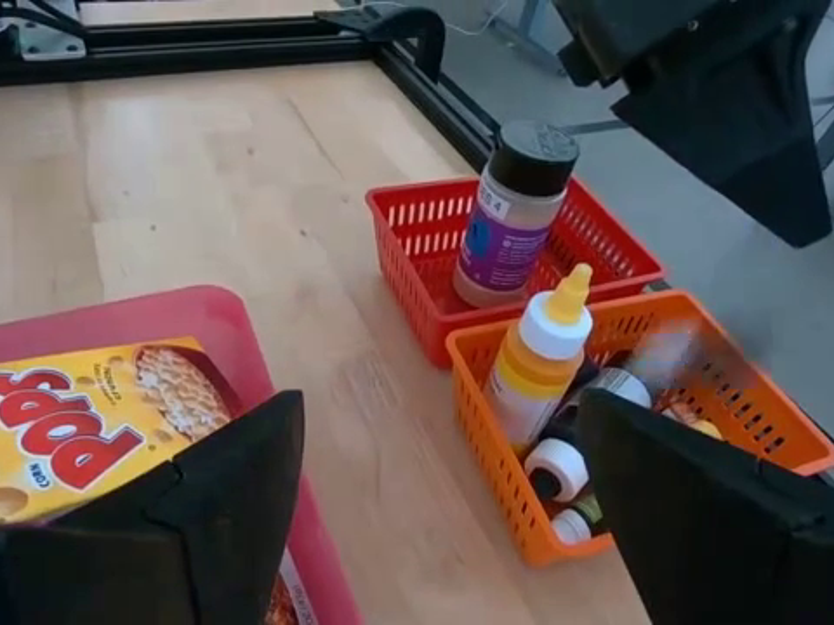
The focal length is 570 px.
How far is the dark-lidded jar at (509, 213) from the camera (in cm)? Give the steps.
Physical size ≈ 4.3 cm
Edges: (475, 202), (549, 227)
Size in pixels = √((549 - 475)² + (227 - 202)²) = 78 px
Depth = focal length · physical size / size in pixels = 570 · 4.3 / 78 = 31.4 cm
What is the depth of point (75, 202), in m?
0.387
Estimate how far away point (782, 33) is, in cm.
15.0
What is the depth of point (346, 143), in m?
0.484
